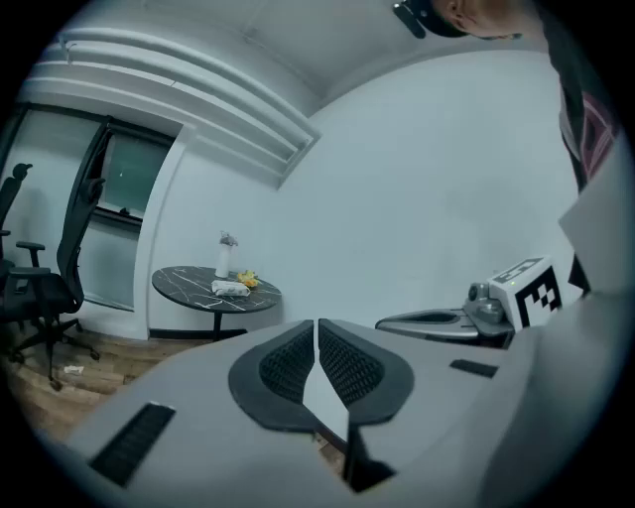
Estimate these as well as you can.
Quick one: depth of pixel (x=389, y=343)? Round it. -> Seen from the camera, pixel (x=389, y=343) lies at a depth of 0.07 meters.
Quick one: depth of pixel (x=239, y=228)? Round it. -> Seen from the camera, pixel (x=239, y=228) lies at a depth of 1.28 meters.
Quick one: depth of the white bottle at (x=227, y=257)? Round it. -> Seen from the camera, the white bottle at (x=227, y=257) lies at a depth of 0.99 meters.
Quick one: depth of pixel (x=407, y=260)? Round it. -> Seen from the camera, pixel (x=407, y=260) lies at a depth of 0.53 meters.
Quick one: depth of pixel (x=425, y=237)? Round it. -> Seen from the camera, pixel (x=425, y=237) lies at a depth of 0.50 meters.
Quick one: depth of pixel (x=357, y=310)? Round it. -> Seen from the camera, pixel (x=357, y=310) lies at a depth of 0.64 meters.
